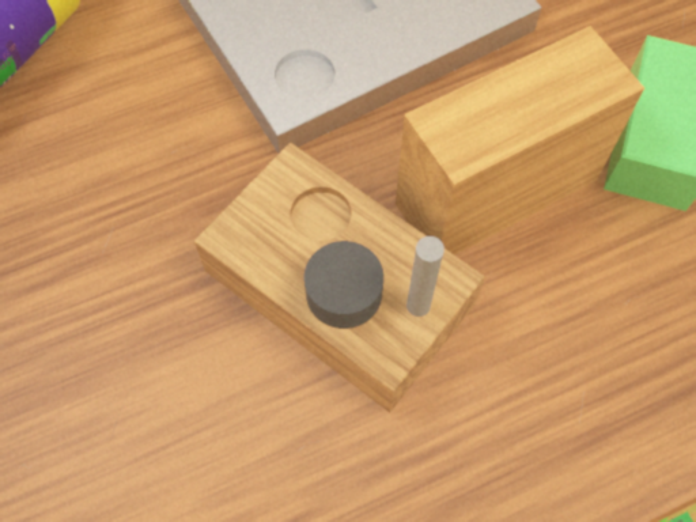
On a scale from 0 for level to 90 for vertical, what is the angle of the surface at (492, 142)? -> Around 0 degrees.
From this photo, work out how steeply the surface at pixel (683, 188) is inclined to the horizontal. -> Around 90 degrees.
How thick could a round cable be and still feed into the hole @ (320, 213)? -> Around 0.028 m.
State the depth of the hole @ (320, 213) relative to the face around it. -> Around 0.006 m.
